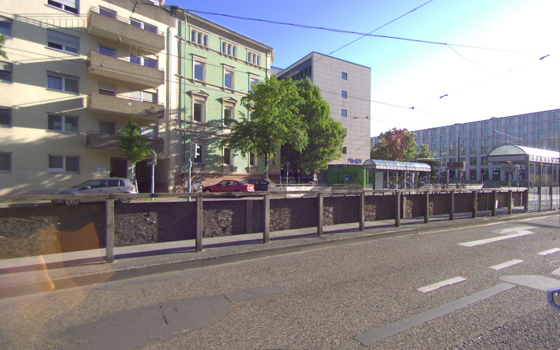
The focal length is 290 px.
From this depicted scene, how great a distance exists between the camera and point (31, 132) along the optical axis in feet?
62.8

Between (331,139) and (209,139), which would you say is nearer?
(209,139)

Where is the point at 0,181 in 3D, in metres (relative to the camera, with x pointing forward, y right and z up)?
(18.12, -17.78, -0.29)

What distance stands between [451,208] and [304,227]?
19.3 ft

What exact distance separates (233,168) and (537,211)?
80.0ft

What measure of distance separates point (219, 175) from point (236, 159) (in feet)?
8.78

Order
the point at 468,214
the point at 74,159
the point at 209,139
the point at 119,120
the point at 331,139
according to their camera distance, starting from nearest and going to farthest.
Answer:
the point at 468,214 < the point at 74,159 < the point at 119,120 < the point at 209,139 < the point at 331,139

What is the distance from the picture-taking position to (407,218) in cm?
957

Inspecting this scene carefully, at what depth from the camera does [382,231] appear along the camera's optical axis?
24.1ft

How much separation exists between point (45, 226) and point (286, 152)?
115 feet

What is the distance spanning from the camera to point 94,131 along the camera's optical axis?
21656 mm

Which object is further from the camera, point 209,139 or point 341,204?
point 209,139

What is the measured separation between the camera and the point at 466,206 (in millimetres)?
10434

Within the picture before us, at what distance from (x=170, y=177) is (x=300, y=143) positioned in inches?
513

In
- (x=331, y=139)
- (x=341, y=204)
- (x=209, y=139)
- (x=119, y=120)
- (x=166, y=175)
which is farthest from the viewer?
(x=331, y=139)

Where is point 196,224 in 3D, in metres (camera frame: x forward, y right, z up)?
(5.24, -1.57, -0.83)

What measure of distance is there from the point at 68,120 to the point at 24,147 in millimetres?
4635

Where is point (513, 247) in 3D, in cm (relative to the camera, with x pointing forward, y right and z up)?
(625, 503, -147)

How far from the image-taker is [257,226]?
6.08 m

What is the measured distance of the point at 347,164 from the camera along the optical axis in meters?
47.8

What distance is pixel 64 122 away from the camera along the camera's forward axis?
20595 millimetres

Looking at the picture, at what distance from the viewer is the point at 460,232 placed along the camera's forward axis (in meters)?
7.73

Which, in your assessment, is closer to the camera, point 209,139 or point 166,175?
point 166,175
